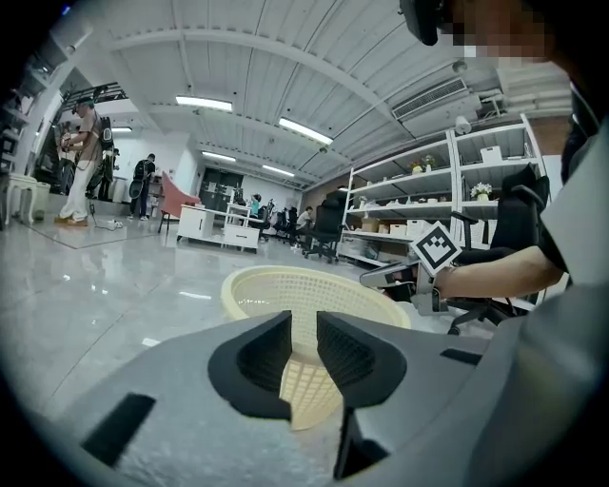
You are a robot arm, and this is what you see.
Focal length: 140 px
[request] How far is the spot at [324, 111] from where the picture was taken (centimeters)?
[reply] 234.6
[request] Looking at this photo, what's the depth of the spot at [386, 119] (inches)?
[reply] 82.6
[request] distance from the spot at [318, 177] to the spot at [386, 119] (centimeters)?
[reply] 369.8
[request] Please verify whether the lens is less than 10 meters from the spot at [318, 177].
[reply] Yes
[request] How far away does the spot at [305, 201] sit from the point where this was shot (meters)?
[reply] 6.210
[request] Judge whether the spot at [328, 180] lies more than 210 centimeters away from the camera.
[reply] Yes
